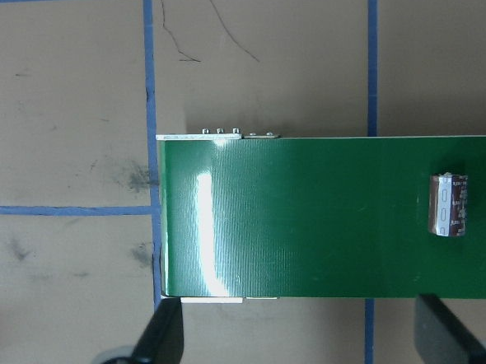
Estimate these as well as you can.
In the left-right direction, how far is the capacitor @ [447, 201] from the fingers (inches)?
From here, 5.7 inches right.
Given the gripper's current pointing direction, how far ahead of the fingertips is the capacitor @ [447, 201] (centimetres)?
17.2 centimetres or so.
